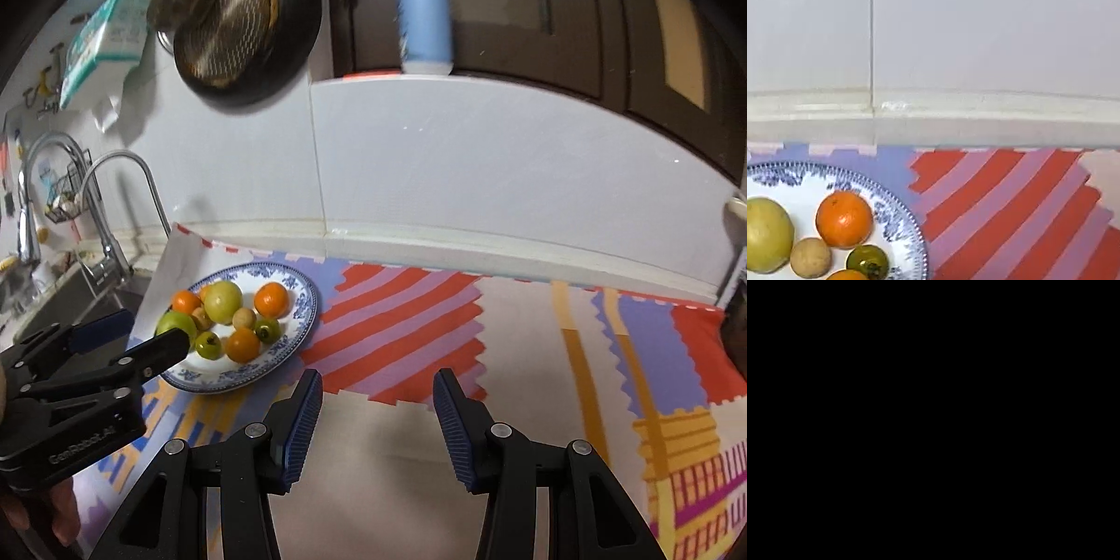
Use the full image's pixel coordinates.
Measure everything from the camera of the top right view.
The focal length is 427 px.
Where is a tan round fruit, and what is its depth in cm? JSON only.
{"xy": [811, 256], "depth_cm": 27.6}
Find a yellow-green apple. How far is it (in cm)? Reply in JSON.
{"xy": [758, 234], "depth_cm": 27.2}
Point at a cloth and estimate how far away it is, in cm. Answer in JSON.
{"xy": [1017, 224], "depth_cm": 33.0}
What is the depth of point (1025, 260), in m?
0.30
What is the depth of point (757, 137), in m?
0.39
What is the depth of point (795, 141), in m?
0.39
